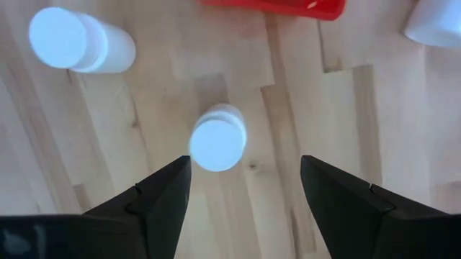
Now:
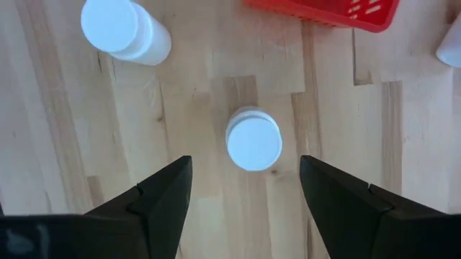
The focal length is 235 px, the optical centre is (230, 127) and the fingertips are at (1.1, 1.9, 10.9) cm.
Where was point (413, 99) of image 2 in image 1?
[385, 82]
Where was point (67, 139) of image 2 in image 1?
[49, 153]
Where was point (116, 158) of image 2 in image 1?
[98, 167]
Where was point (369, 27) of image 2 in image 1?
[324, 16]
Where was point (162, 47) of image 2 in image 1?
[123, 54]
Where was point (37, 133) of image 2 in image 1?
[20, 149]
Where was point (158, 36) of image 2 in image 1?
[115, 45]
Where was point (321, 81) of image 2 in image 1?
[290, 72]
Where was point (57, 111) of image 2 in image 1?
[35, 125]
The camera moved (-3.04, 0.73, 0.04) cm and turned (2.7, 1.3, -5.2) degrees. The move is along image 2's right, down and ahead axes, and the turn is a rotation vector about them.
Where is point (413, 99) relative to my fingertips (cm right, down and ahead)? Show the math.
Match in image 1: (385, 82)
Lens distortion: small
Corrected for the turn = (385, 82) rotated by (-2.7, -1.3, 5.2) degrees = (379, 108)
Parallax in x = 379 - 413 = -34 px
Pixels from centre = 379 - 230 = 149 px
Depth = (focal length · move right - pixels from centre · move ahead) / parallax = (235 · (-3.04) - 149 · 0.04) / (-34) = (-714.4 - 5.96) / (-34) = -720.36 / (-34) = 21.2 cm
Right of the camera ≈ 16.8 cm
Down from the camera ≈ -2.6 cm
From the fingertips = (right, down, depth) - fingertips = (16.8, -2.6, 21.2) - (1.1, 1.9, 10.9) = (15.7, -4.5, 10.3) cm
If I closed now, would that point be between the fingertips? no
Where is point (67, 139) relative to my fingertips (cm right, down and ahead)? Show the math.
Match in image 1: (49, 153)
Lens distortion: small
Corrected for the turn = (49, 153) rotated by (-2.7, -1.3, 5.2) degrees = (37, 148)
Parallax in x = 37 - 67 = -30 px
Pixels from centre = 37 - 230 = -193 px
Depth = (focal length · move right - pixels from centre · move ahead) / parallax = (235 · (-3.04) - (-193) · 0.04) / (-30) = (-714.4 - (-7.72)) / (-30) = -706.68 / (-30) = 23.6 cm
Right of the camera ≈ -16.6 cm
Down from the camera ≈ 1.2 cm
From the fingertips = (right, down, depth) - fingertips = (-16.6, 1.2, 23.6) - (1.1, 1.9, 10.9) = (-17.7, -0.7, 12.7) cm
If I closed now, would that point be between the fingertips? no
